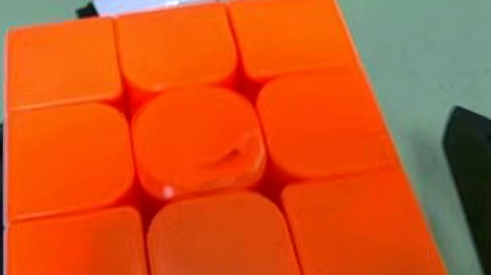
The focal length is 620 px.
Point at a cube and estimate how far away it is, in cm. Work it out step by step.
Location: (194, 187)
Edge pixels: (4, 239), (409, 184)
Size in the image = √((409 - 4)² + (239 - 184)²) = 409 px
True size ≈ 5.4 cm
Depth = focal length · true size / size in the image = 620 · 5.4 / 409 = 8.2 cm
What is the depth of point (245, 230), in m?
0.079
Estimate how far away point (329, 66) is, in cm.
9.4
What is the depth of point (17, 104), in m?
0.091
